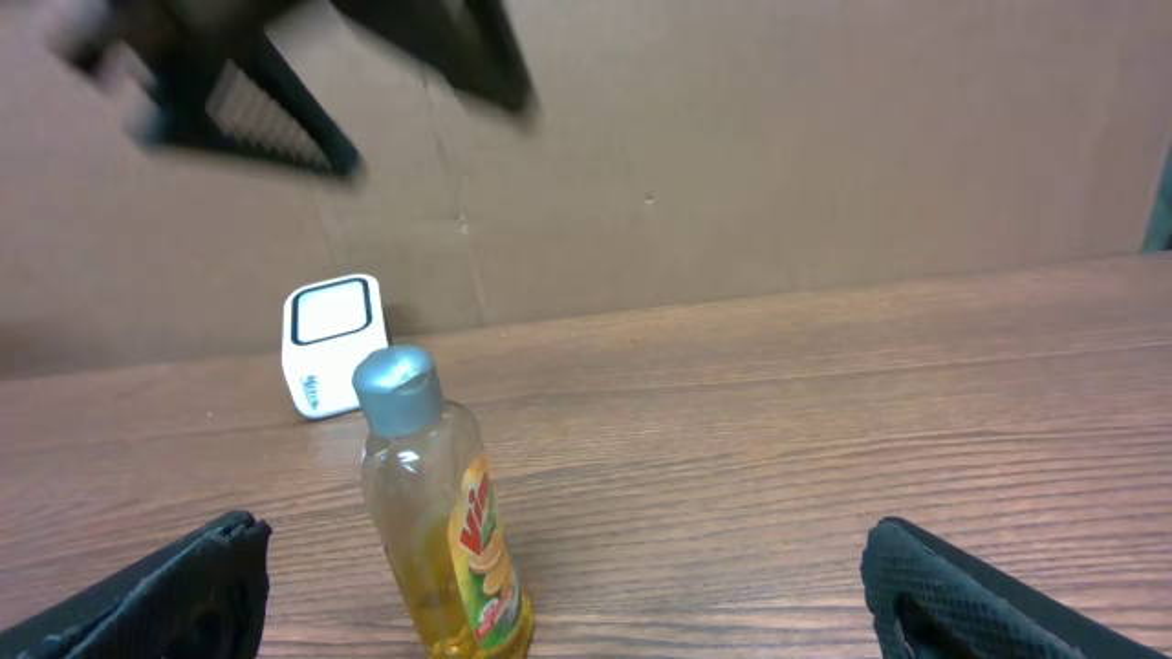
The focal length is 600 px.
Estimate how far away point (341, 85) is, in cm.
56.3
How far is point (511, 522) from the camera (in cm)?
37.2
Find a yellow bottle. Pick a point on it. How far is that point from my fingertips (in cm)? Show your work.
Where the fingertips would meet: at (579, 545), depth ≈ 9.5 cm
Yellow bottle: at (429, 495), depth ≈ 23.0 cm
Forward = object depth - fingertip depth = 23.0 - 9.5 = 13.5 cm
Right of the fingertips ≈ -5.9 cm
Down from the fingertips ≈ 3.0 cm
Straight-line distance = √(forward² + right² + down²) = √(13.5² + (-5.9)² + 3.0²) = 15.0 cm
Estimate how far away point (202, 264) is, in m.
0.665
